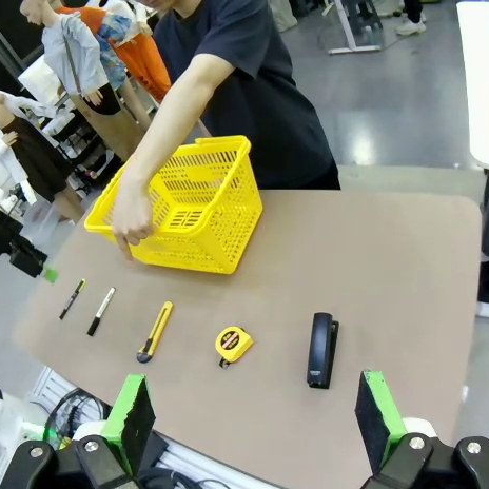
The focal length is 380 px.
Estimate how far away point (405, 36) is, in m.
2.917
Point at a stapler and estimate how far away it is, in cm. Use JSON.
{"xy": [321, 350], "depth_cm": 57.4}
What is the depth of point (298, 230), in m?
0.795
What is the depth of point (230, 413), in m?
0.619
